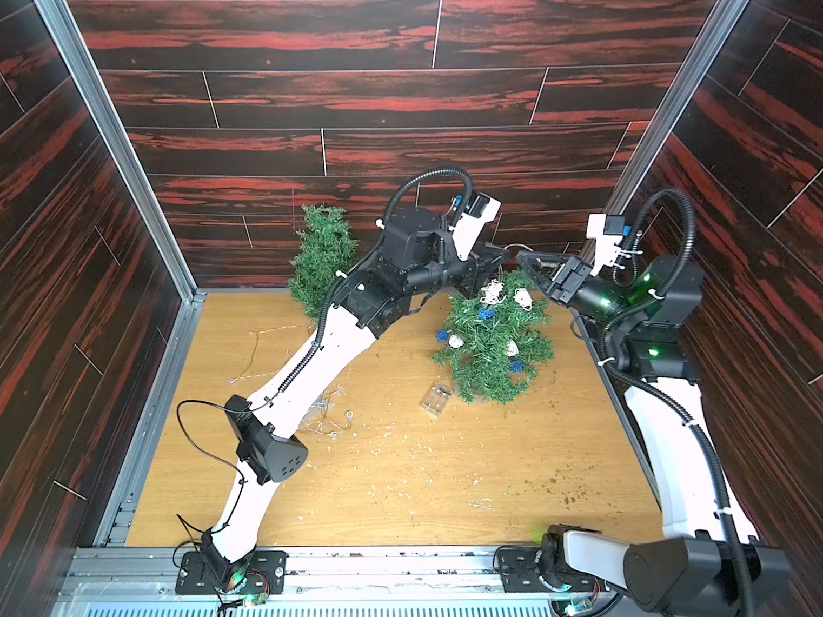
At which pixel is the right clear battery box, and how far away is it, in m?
(437, 396), 0.984 m
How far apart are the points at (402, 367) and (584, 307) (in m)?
0.537
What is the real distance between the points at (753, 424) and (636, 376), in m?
0.381
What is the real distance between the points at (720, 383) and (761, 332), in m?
0.123
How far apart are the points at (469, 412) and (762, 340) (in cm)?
53.8
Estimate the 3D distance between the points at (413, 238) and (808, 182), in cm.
61.0
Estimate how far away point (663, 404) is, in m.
0.460
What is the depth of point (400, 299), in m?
0.521
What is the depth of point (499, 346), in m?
0.778
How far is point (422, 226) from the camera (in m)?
0.495
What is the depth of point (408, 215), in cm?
51.2
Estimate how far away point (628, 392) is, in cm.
51.2
